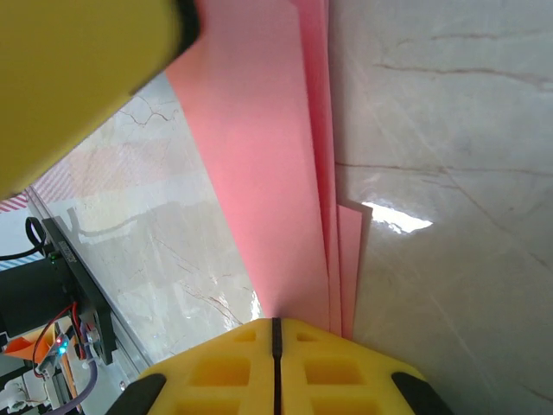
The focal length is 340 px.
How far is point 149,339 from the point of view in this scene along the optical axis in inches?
8.05

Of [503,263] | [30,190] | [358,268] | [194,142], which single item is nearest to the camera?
[503,263]

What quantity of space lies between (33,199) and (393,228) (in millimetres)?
569

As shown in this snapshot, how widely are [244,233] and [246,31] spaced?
4.8 centimetres

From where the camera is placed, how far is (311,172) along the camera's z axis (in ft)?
0.23

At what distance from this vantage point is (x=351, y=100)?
0.06 meters

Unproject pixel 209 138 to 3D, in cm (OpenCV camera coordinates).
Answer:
(-1.7, -1.8, 8.9)

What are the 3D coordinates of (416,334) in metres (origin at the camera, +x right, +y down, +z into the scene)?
(0.027, 0.024, 0.064)

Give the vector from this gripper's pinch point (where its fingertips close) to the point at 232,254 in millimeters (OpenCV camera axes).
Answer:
(-14, -21, 15)

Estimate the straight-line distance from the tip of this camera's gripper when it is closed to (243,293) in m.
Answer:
0.02

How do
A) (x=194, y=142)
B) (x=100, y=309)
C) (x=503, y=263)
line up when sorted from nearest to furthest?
(x=503, y=263), (x=194, y=142), (x=100, y=309)

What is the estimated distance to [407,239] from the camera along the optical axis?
61mm

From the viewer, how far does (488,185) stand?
0.160 ft

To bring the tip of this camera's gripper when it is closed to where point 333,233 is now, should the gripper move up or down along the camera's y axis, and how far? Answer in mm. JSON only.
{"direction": "up", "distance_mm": 30}

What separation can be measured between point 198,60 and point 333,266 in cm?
5.6

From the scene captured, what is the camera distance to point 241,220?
3.55 inches

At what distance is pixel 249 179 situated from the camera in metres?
0.08

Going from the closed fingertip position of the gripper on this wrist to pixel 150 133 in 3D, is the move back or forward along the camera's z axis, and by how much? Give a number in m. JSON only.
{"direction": "forward", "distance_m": 0.038}

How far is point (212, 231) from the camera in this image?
0.372 ft

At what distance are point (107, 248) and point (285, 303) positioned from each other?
183 millimetres

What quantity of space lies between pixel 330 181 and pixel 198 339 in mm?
110

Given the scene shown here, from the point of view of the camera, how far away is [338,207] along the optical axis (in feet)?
0.23

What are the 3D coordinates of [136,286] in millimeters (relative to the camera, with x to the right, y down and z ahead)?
(-79, 45, 198)

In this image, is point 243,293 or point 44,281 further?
point 44,281

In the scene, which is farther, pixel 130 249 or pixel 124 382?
pixel 124 382

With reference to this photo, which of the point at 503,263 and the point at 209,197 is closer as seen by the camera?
the point at 503,263
